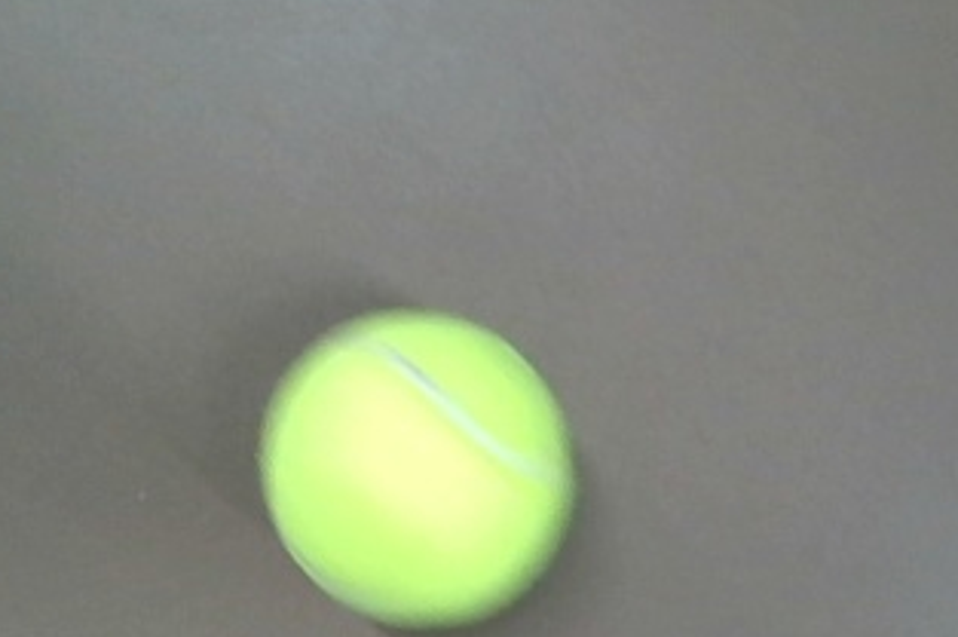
Prompt: To grasp the tennis ball seen at <420, 470>, what opening width is needed in inches? Tell me briefly.
Response: Maybe 2.8 inches.

Prompt: What's the depth to the tennis ball seen at <420, 470> in inches? Tell me briefly.
Response: 9.7 inches, roughly.

